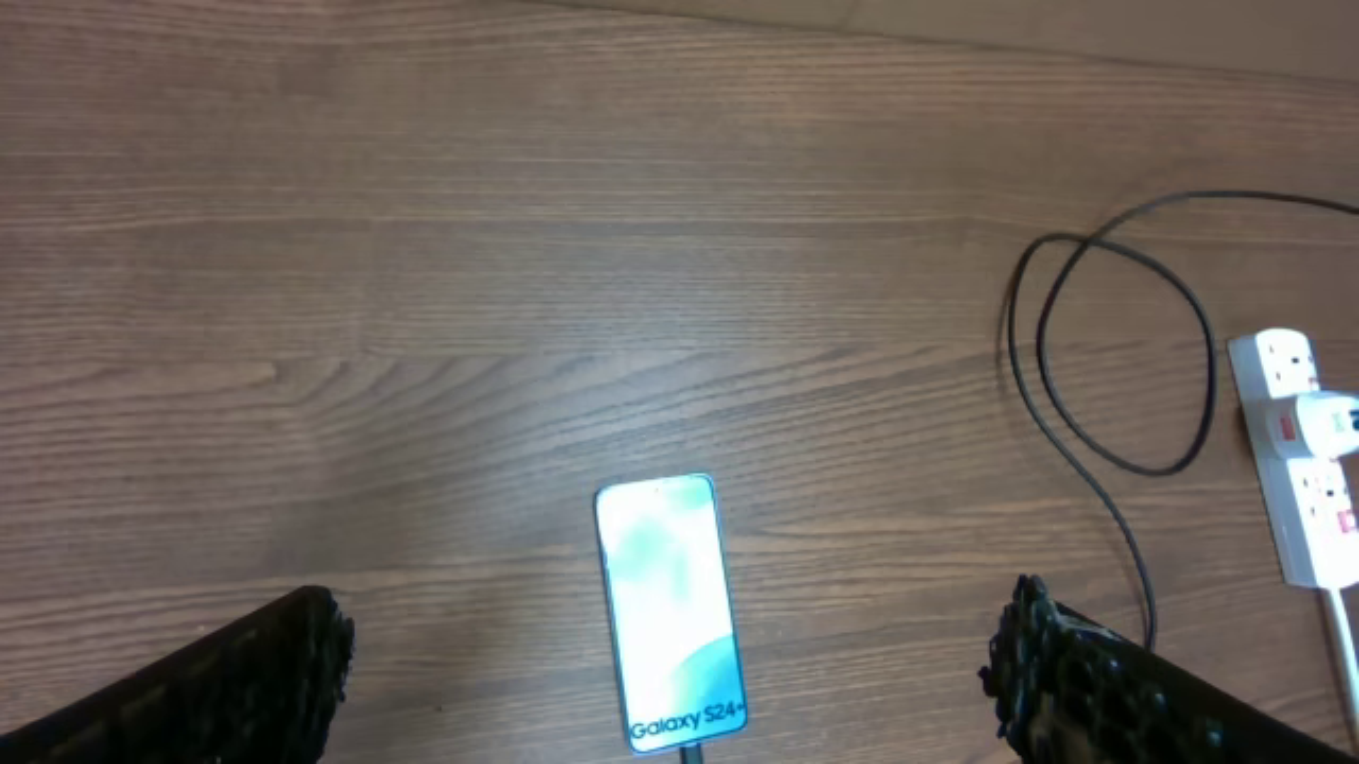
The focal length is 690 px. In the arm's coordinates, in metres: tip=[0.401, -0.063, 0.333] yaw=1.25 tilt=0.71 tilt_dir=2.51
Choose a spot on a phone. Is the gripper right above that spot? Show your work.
Phone: pixel (676, 656)
Spot straight below the gripper: (534, 550)
Gap right in the image ≈ 0.087 m
Gap up in the image ≈ -0.062 m
Image right, in the arm's axes = (cos(yaw), sin(yaw)) = (cos(1.25), sin(1.25)) = (0.315, 0.949)
Image up, in the arm's axes = (-sin(yaw), cos(yaw)) = (-0.949, 0.315)
Move = gap right * image right + gap up * image up = 0.087 * (0.315, 0.949) + (-0.062) * (-0.949, 0.315) = (0.086, 0.063) m
Target = tip + move = (0.401, -0.063) + (0.086, 0.063) = (0.487, 0.000) m
Length of the move = sqrt(0.086^2 + 0.063^2) = 0.107 m
Lined up (within 0.02 m)? 0.107 >= 0.02, so no
